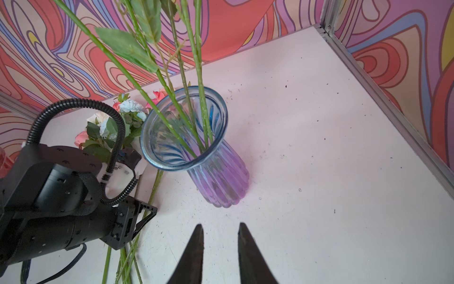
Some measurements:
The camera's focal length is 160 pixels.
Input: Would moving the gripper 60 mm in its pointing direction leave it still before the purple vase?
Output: Yes
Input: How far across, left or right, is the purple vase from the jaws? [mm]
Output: The side-to-side move that centers the gripper on the purple vase is 3 mm to the right.
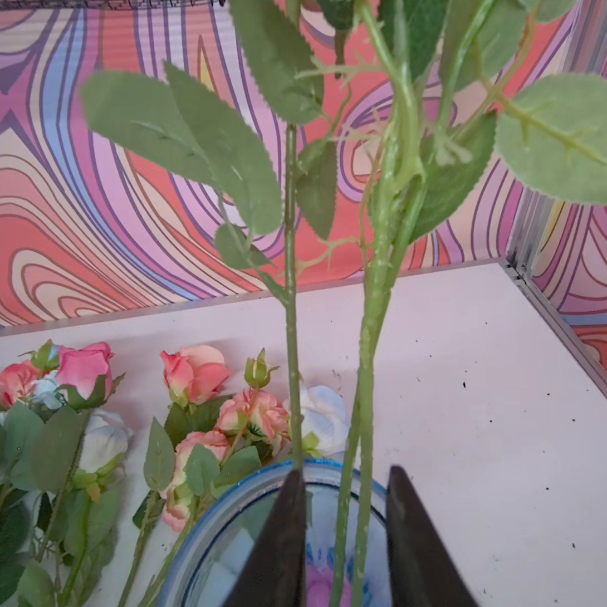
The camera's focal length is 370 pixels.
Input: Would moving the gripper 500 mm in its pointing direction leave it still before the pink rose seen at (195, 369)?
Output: No
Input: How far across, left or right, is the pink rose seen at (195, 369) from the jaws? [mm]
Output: The side-to-side move that centers the gripper on the pink rose seen at (195, 369) is 153 mm to the left.
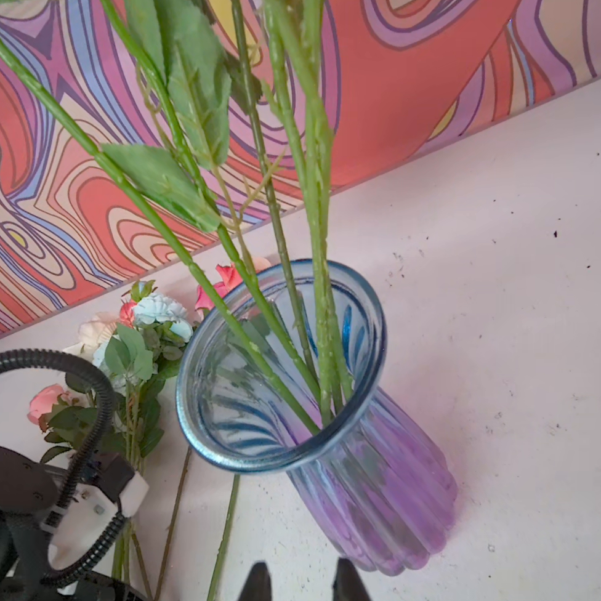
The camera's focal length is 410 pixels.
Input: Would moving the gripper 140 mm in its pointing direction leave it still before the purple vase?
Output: No
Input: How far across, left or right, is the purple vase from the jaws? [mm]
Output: The side-to-side move that centers the gripper on the purple vase is 42 mm to the right.
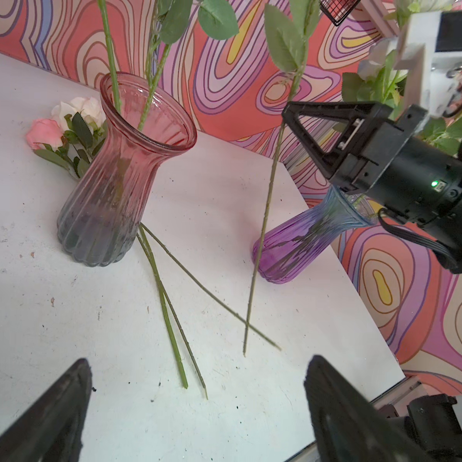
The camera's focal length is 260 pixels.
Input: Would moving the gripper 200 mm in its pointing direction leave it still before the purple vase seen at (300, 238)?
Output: Yes
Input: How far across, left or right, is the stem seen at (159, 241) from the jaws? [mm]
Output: The side-to-side move that centers the gripper on the stem seen at (159, 241) is 59 mm to the left.
